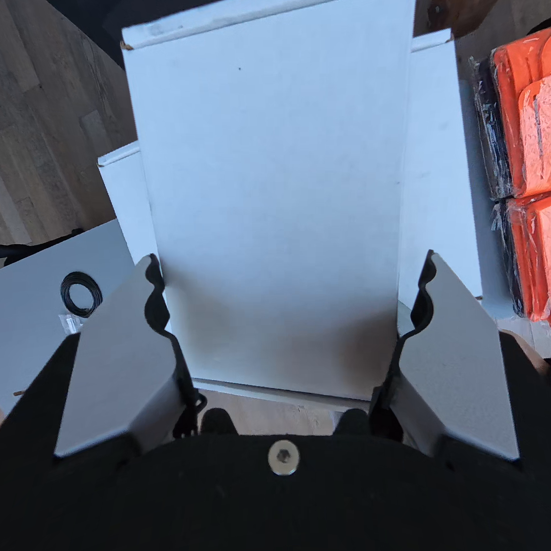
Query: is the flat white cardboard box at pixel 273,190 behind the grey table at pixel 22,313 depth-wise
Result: No.
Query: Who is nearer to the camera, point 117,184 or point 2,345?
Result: Point 117,184.
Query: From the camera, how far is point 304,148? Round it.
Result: 0.10 m.
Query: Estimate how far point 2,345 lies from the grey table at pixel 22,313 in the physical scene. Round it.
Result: 0.25 m.
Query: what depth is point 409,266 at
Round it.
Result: 0.16 m.
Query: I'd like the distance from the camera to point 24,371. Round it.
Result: 1.43 m.
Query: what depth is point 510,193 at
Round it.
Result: 0.68 m.
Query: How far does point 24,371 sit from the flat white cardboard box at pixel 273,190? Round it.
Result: 1.87 m.
